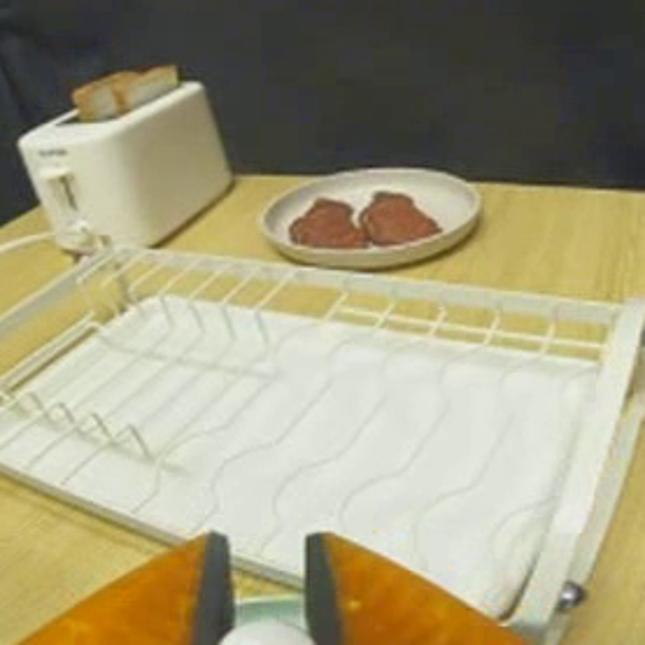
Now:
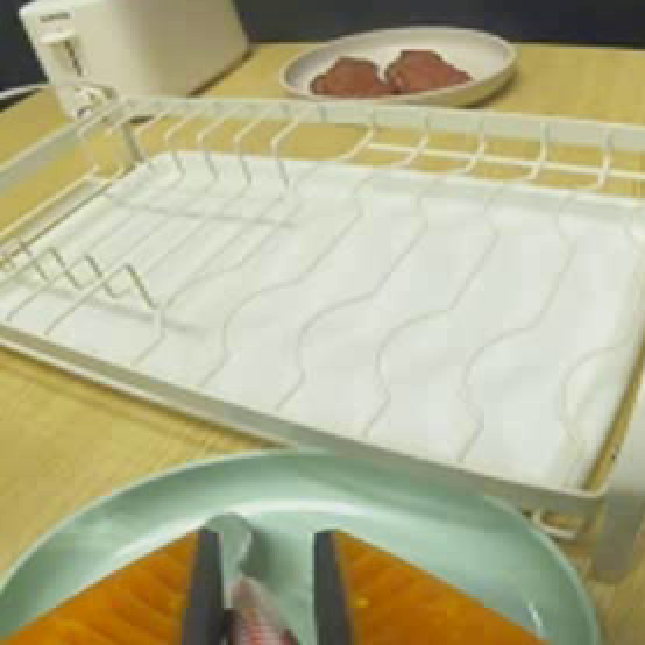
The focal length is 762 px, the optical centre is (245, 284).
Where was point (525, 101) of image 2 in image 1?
[486, 251]
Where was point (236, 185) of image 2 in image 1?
[221, 336]
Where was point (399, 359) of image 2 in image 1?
[362, 503]
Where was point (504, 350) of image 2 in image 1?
[453, 497]
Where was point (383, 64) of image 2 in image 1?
[357, 207]
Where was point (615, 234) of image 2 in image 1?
[554, 394]
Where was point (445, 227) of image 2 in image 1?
[408, 378]
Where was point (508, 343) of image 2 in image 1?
[457, 490]
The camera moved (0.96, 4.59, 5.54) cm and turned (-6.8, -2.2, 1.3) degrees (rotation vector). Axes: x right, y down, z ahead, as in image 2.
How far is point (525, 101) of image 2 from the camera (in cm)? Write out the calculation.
Match in image 1: (486, 251)
Lens distortion: too large to triangulate
Depth by eye ≈ 52.4 cm
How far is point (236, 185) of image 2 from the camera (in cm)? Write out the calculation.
Match in image 1: (221, 336)
Lens distortion: too large to triangulate
Depth by eye ≈ 51.2 cm
